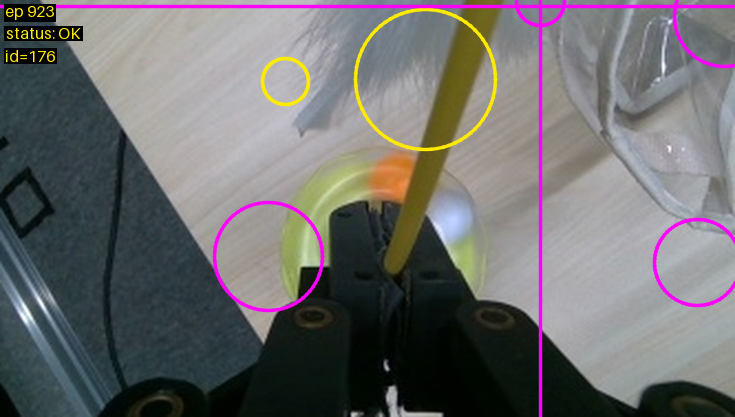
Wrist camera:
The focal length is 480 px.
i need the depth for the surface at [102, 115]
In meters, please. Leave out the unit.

0.991

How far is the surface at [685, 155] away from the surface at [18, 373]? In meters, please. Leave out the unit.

1.290

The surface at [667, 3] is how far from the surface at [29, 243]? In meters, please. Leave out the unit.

1.189

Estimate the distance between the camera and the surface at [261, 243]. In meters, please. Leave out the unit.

0.341

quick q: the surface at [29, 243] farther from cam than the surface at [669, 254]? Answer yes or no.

yes

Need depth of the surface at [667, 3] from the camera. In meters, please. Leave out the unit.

0.315

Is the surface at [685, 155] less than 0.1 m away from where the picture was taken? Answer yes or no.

no

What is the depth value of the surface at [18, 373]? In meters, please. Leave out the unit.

1.021

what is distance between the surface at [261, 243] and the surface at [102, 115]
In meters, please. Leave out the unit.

0.846

